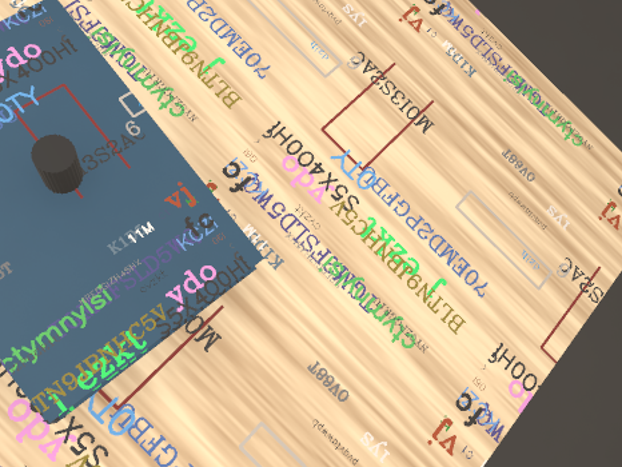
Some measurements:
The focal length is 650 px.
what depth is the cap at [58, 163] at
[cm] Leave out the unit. 28.7
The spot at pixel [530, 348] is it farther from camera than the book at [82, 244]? yes
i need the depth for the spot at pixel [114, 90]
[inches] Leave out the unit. 13.0
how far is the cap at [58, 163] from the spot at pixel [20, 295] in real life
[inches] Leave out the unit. 2.4
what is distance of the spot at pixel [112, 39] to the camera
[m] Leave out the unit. 0.367
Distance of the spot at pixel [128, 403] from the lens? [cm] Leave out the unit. 32.5
